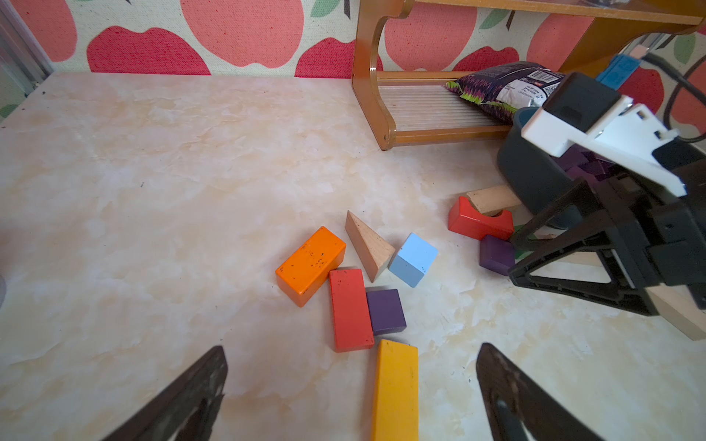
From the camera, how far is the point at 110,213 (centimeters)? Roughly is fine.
25 centimeters.
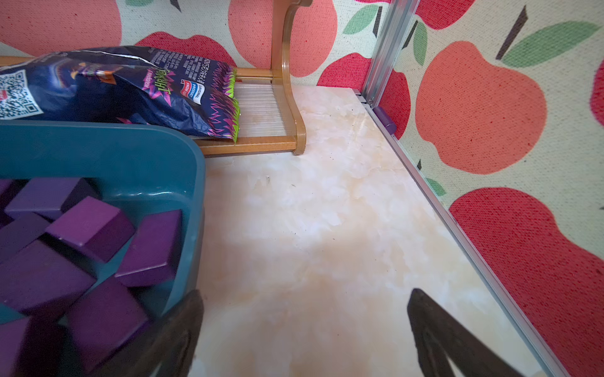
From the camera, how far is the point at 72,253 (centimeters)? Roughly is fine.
15 centimeters.
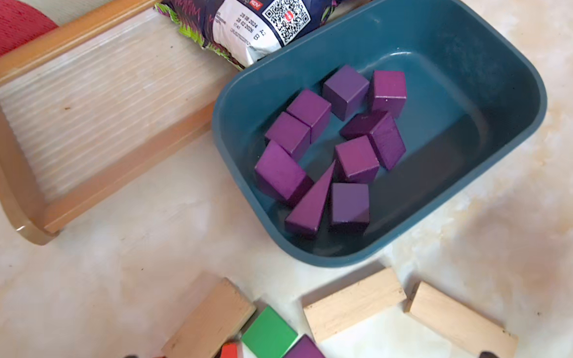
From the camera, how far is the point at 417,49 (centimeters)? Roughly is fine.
33 centimeters.
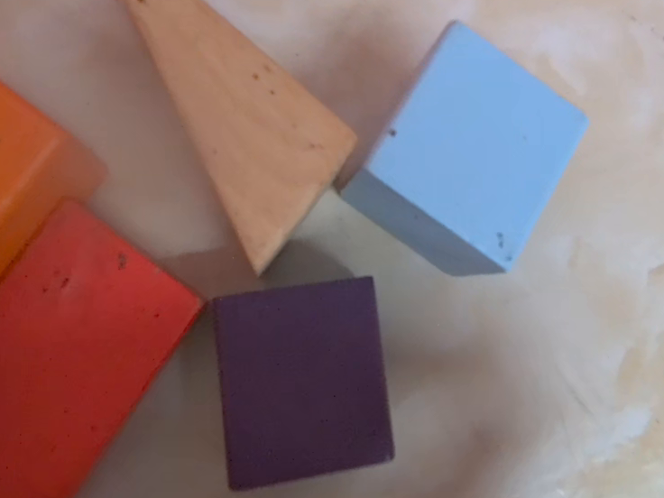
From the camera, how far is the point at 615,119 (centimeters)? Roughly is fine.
13 centimeters.
